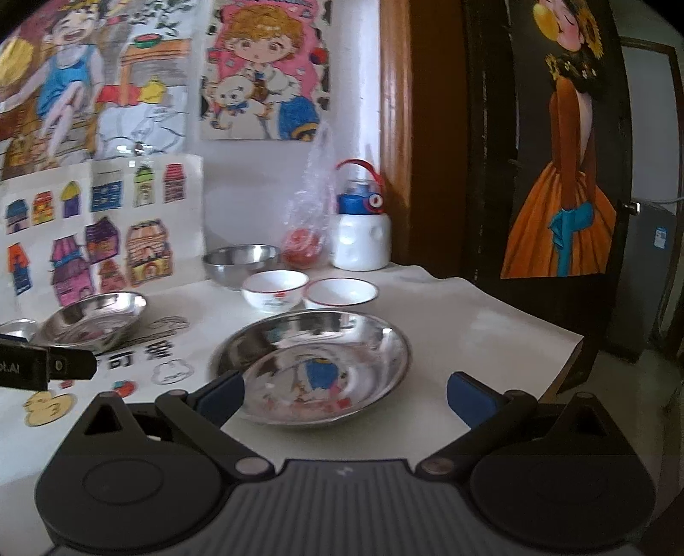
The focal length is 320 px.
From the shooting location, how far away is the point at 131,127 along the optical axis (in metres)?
0.35

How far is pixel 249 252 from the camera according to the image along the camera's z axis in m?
0.51

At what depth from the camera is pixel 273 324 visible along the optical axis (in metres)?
0.30

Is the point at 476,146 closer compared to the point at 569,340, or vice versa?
the point at 569,340

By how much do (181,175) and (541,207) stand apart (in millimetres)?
867

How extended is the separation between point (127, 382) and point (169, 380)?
4.6cm

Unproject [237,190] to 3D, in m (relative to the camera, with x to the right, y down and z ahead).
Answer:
(-0.189, -0.185, 0.506)

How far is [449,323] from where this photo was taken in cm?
36.6

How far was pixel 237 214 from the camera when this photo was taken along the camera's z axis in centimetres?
52.0

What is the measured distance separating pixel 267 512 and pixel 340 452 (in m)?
0.17

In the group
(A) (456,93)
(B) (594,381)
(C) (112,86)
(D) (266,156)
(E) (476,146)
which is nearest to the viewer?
(C) (112,86)

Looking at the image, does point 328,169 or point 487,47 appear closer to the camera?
point 328,169

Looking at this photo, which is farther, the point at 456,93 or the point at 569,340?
the point at 456,93

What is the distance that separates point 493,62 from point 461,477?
872mm

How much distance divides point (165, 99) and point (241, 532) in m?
0.55

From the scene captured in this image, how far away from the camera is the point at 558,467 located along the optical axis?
4.7cm

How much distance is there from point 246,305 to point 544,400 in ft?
1.22

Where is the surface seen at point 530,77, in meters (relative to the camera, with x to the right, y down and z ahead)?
(0.497, -0.594, 0.590)

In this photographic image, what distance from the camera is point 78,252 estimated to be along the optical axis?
0.35 meters

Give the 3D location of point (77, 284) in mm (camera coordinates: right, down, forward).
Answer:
(-423, -21, 367)

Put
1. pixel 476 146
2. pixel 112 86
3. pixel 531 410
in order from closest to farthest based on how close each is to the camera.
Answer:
pixel 531 410 < pixel 112 86 < pixel 476 146

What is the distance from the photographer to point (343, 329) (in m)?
0.30

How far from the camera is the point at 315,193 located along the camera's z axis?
1.659 ft
